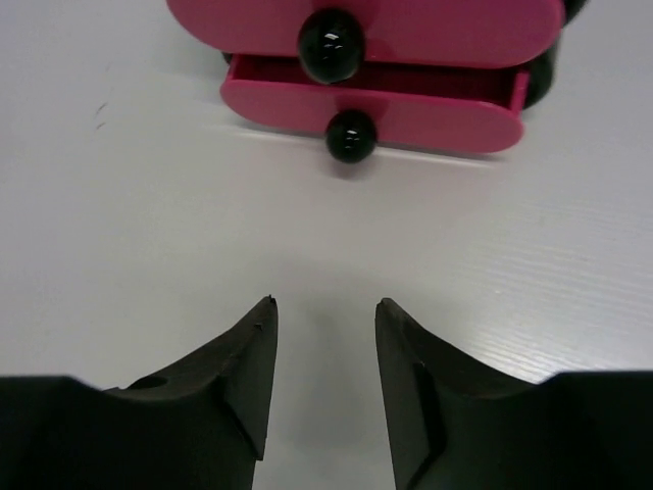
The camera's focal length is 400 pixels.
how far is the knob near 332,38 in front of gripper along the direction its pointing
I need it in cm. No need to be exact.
9

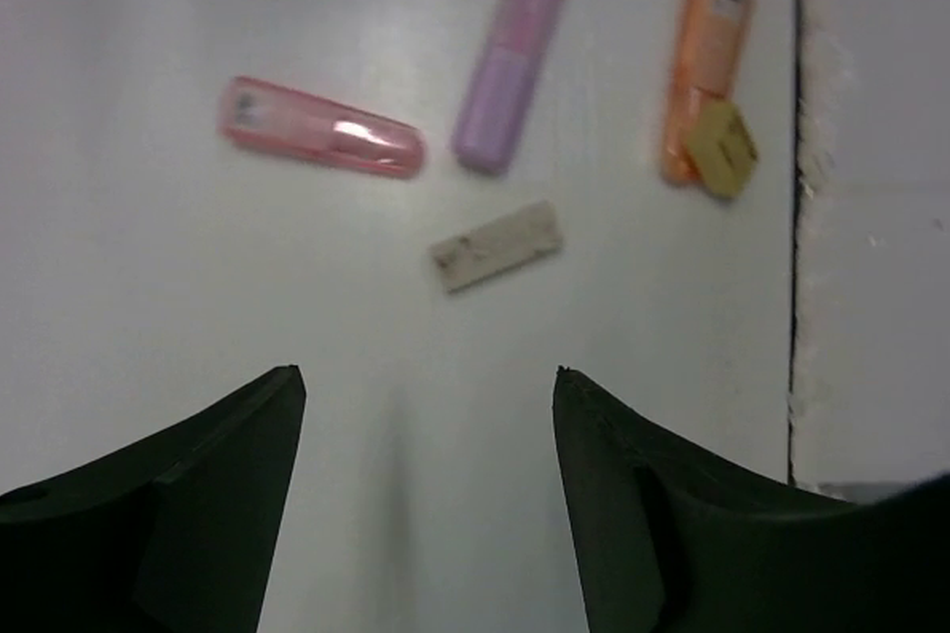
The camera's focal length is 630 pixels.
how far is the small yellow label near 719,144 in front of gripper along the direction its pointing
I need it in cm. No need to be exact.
12

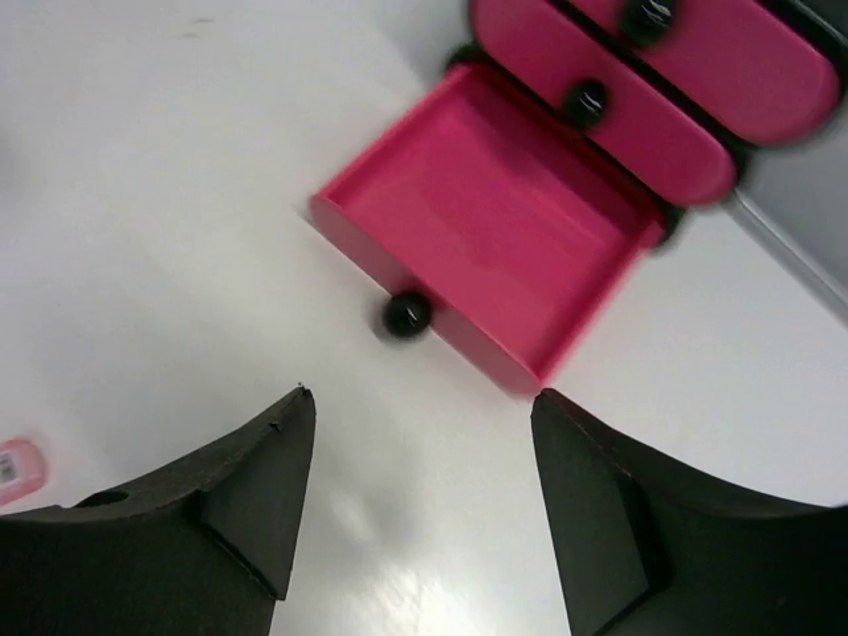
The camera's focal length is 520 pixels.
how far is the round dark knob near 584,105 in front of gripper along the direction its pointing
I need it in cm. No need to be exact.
19

